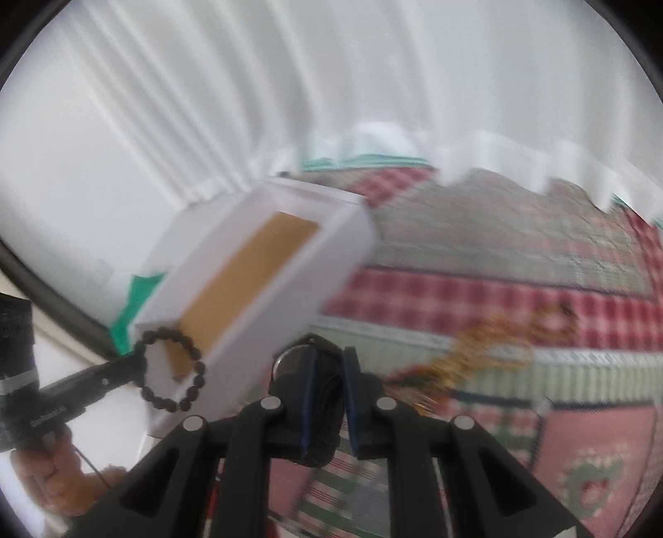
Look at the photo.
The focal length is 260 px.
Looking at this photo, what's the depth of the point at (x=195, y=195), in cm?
roughly 93.4 centimeters

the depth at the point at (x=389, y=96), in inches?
roughly 16.0 inches

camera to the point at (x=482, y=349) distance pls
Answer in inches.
roughly 10.0 inches

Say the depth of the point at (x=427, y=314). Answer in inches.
roughly 12.3 inches

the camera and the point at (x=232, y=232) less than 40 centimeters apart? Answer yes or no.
no

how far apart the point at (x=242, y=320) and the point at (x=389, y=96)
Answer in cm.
roughly 50.4 centimeters

